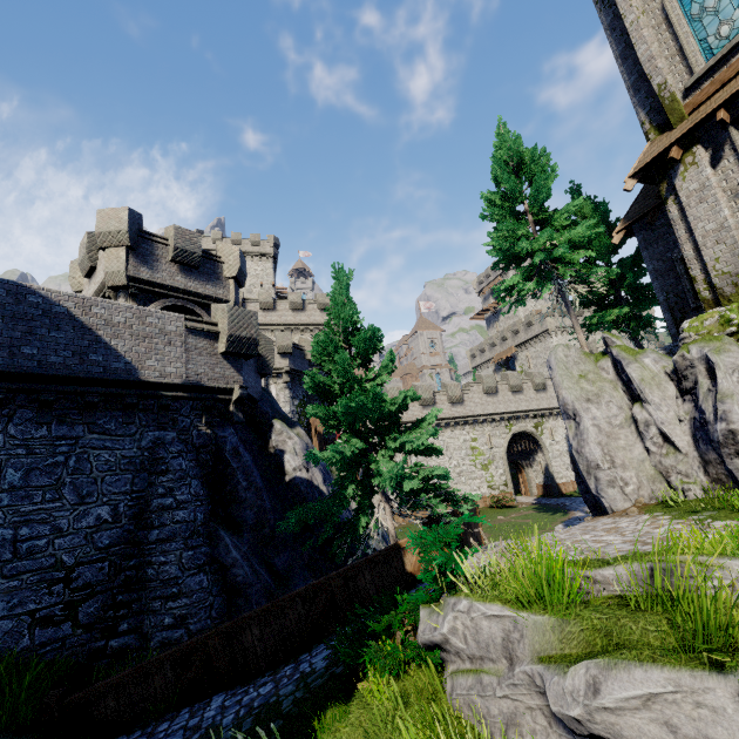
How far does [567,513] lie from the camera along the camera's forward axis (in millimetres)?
26642

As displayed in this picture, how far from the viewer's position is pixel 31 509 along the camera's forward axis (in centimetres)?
962

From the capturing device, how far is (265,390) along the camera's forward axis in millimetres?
18438

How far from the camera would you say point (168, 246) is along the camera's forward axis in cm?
1819

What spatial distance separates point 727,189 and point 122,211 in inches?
885

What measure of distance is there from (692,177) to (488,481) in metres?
27.8

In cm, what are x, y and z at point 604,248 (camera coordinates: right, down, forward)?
(1199, -620, 1910)

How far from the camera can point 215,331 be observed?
14.1 m

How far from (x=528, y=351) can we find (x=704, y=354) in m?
48.7

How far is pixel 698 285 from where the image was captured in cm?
1222

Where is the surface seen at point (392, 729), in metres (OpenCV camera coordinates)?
(0.29, 4.52, 4.71)

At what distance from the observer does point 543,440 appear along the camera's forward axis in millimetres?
37544

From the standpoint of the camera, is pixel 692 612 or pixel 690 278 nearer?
pixel 692 612

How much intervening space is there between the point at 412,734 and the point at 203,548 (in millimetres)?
8733

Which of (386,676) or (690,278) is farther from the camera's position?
(690,278)

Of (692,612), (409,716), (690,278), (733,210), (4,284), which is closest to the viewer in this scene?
(692,612)

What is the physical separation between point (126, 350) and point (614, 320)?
2367 centimetres

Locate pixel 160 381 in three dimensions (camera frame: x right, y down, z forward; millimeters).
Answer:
(-6797, 393, 12219)

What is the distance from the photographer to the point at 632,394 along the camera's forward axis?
1258cm

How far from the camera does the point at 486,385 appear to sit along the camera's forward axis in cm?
3611

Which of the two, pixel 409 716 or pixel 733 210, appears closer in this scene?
pixel 409 716

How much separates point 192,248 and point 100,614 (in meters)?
15.2

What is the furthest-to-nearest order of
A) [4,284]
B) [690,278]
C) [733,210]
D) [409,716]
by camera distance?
[690,278] → [733,210] → [4,284] → [409,716]
